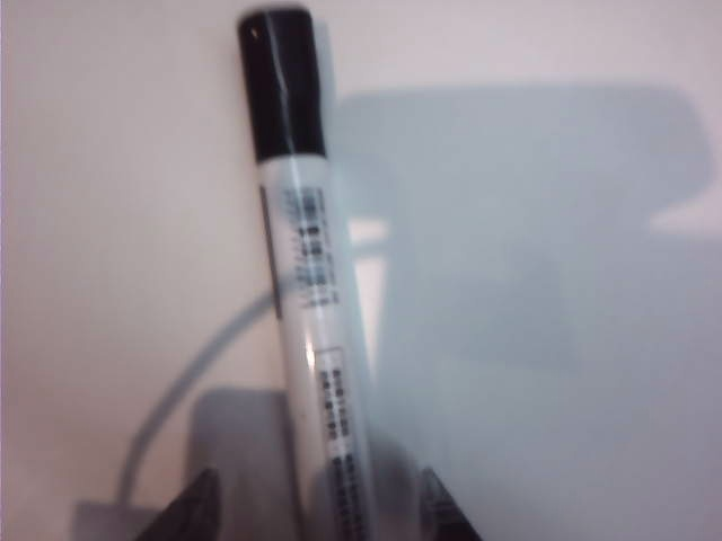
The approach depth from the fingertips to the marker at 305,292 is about nineteen millimetres.
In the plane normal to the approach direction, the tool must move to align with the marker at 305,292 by three millimetres to the left and twenty-seven millimetres up.
